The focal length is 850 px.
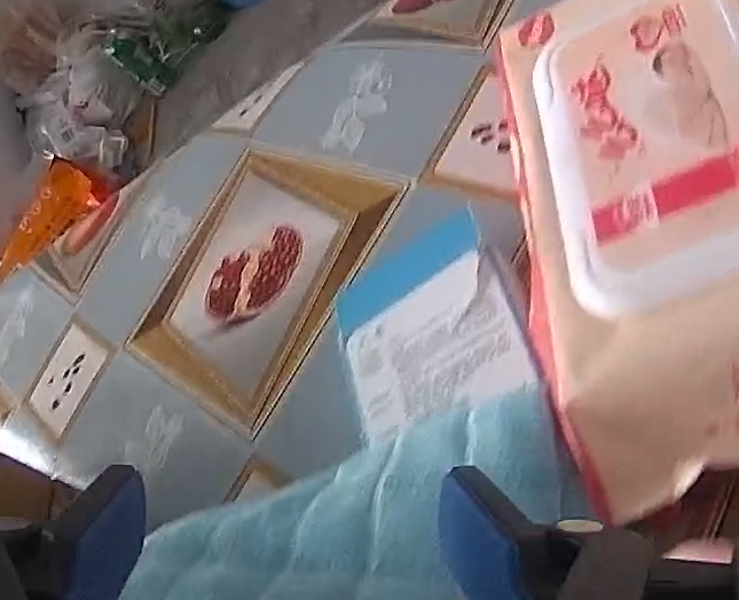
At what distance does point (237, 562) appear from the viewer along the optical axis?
0.262m

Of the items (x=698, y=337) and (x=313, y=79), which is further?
(x=313, y=79)

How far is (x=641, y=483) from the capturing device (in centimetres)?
22.6

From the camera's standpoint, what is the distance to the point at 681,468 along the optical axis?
0.221 metres

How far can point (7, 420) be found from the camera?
1.681 feet

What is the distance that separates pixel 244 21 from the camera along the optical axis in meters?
1.673

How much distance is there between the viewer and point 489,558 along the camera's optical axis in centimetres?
10.0

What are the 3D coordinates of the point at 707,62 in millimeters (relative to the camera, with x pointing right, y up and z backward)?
(105, 72, -243)

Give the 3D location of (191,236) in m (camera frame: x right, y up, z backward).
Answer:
(-0.100, 0.036, -0.477)

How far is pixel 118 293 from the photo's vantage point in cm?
49.7

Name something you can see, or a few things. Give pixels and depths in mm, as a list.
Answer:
- wet wipes pack (676, 204): 231 mm
- blue-and-white carton (437, 331): 307 mm

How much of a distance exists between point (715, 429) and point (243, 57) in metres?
1.502

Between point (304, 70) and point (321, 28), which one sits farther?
point (321, 28)

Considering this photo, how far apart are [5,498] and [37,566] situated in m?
0.366

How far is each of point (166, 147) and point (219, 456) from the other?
1.315m

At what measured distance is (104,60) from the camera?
1.703 meters

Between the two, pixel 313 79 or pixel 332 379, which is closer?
pixel 332 379

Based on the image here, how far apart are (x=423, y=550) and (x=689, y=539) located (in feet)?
0.257
